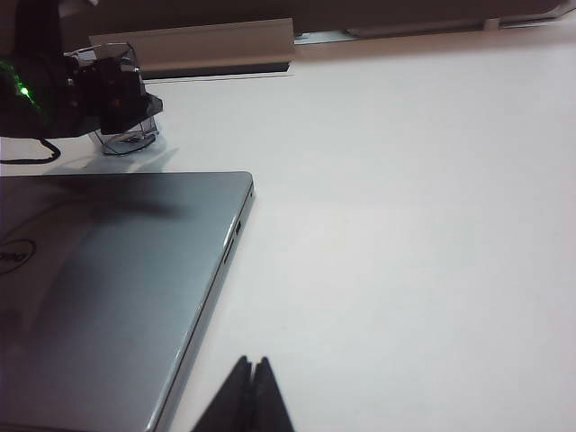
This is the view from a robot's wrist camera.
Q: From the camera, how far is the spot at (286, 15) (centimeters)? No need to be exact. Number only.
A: 69
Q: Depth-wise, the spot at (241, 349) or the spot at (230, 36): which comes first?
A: spot at (241, 349)
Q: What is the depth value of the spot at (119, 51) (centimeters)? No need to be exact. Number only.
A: 42
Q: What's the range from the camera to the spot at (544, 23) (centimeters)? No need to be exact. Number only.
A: 67
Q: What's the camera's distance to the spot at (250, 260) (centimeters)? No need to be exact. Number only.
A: 30
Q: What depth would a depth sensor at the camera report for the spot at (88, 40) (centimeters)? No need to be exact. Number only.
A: 77
